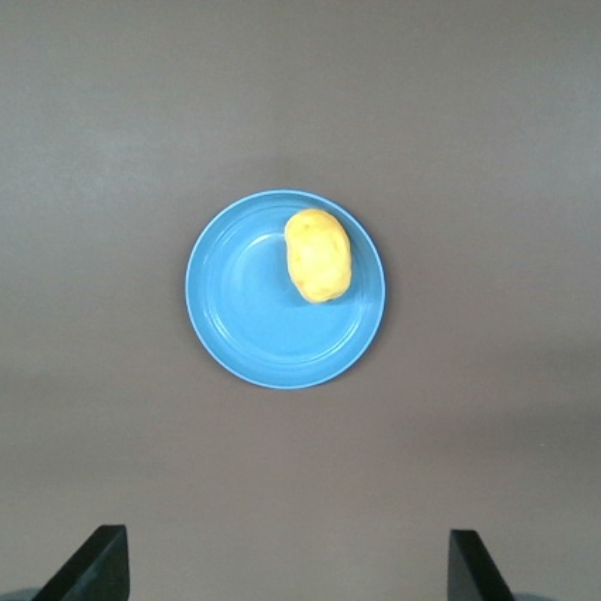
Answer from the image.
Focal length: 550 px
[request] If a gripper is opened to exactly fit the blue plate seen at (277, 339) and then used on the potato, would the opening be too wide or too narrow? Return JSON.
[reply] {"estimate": "too wide"}
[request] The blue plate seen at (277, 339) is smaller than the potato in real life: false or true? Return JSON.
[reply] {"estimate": "false"}
